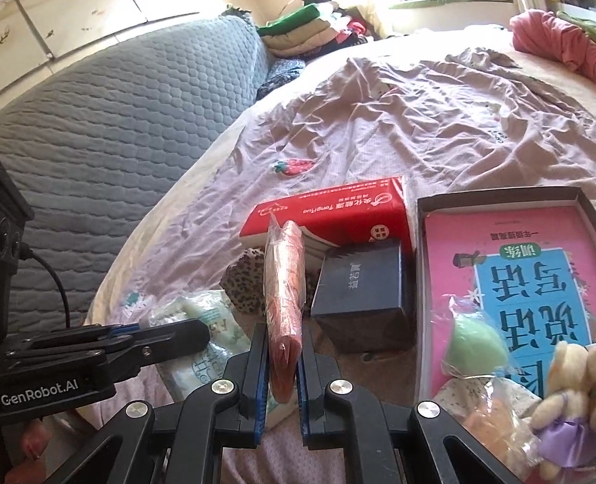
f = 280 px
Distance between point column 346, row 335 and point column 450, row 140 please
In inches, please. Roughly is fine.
15
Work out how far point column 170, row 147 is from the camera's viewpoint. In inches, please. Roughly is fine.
32
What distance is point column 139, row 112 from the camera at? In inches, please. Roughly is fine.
28
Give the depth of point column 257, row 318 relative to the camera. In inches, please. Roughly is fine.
12
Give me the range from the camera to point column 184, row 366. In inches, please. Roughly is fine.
5
